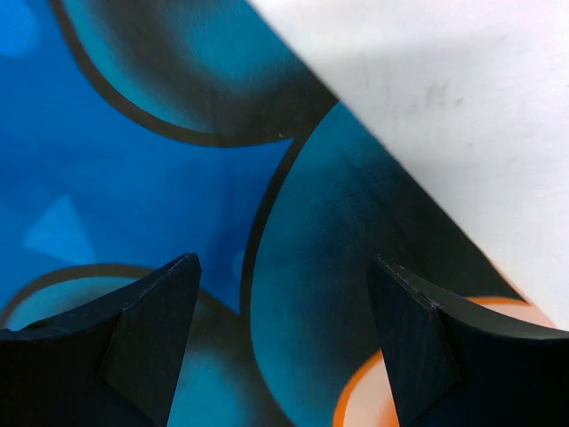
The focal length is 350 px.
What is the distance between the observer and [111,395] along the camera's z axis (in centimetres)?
7.6

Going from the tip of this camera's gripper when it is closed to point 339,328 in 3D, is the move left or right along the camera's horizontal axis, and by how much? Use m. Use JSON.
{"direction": "right", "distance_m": 0.029}

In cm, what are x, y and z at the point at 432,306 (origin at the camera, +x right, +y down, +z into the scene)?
(3.7, 2.3, 8.6)

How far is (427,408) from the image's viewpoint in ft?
0.28

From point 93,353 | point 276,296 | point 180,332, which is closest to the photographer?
point 93,353

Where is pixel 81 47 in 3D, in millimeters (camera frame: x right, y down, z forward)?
(-81, -66, 140)

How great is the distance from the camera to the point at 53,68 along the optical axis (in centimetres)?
14.1

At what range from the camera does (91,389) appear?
69 mm

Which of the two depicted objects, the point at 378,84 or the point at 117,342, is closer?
the point at 117,342

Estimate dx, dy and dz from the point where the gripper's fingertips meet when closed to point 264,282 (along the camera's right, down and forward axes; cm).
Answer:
(-0.8, 1.3, 2.0)

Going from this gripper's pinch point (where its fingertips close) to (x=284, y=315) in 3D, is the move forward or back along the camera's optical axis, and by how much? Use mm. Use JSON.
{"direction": "forward", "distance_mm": 25}

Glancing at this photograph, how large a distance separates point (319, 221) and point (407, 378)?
7.8 cm

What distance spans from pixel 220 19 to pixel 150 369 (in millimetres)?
129

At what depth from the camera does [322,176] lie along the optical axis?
0.514 ft

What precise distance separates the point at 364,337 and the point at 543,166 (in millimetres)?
117

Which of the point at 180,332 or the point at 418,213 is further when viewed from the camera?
the point at 418,213

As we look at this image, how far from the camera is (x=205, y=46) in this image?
5.56 inches

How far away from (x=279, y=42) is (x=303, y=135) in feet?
0.13

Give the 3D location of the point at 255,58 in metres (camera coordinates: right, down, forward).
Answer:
(-0.011, -0.063, 0.143)

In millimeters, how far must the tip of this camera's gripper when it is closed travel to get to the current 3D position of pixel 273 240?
17

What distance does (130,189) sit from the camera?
0.16 meters

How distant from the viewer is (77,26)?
138 mm

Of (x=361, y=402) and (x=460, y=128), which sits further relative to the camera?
(x=361, y=402)

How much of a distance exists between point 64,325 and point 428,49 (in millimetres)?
158

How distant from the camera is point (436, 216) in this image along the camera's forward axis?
0.16 meters

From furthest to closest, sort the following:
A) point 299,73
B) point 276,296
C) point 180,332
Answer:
point 276,296, point 299,73, point 180,332

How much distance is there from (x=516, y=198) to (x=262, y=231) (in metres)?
0.12
